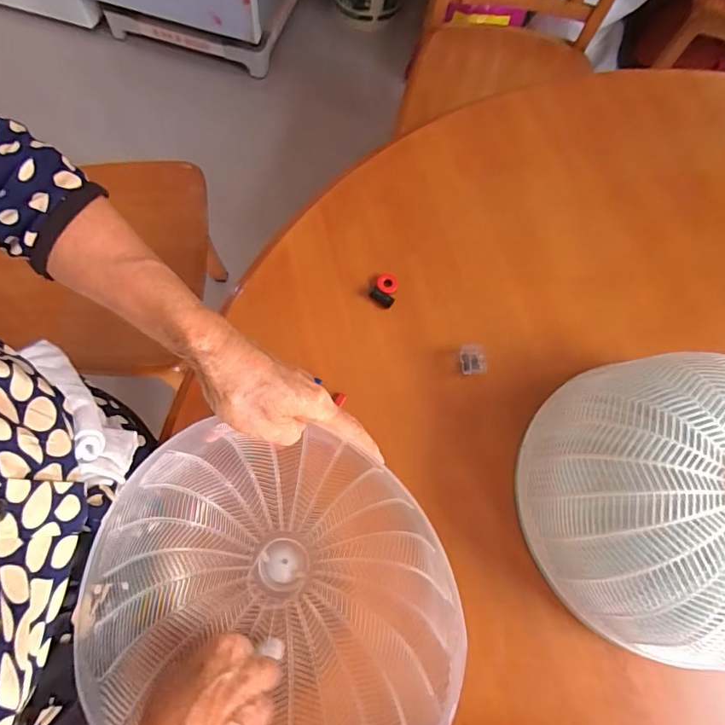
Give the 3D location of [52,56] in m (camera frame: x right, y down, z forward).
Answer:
(-1.094, -1.077, 1.608)

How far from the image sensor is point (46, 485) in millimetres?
255

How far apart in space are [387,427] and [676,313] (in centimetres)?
33.8

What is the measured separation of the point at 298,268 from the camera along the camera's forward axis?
1.711 ft

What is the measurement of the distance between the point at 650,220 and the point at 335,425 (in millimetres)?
480

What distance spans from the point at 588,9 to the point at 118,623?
1.35m

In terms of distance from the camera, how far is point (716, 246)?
58.4cm

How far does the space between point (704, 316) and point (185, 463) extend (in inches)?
21.45

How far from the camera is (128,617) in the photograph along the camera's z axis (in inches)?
13.98

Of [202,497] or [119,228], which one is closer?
[119,228]

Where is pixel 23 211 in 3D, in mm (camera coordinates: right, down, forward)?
(-189, -84, 256)

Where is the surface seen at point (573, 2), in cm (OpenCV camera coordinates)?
(44.1, -76.5, 105.9)

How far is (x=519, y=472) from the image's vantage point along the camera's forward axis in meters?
0.45

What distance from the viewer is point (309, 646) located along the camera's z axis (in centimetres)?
41.2

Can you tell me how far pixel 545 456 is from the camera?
425mm

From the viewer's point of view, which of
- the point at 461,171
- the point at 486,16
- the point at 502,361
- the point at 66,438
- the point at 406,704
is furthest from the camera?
the point at 486,16

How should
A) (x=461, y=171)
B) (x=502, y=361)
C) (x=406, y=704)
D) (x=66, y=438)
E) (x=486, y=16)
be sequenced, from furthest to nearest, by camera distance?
(x=486, y=16), (x=461, y=171), (x=502, y=361), (x=406, y=704), (x=66, y=438)

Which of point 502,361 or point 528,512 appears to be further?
point 502,361

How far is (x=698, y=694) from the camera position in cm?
44.1

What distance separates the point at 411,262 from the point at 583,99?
1.031 feet

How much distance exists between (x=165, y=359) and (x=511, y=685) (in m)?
0.65

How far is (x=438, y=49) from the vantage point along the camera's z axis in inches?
44.00

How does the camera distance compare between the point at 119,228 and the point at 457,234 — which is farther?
the point at 457,234
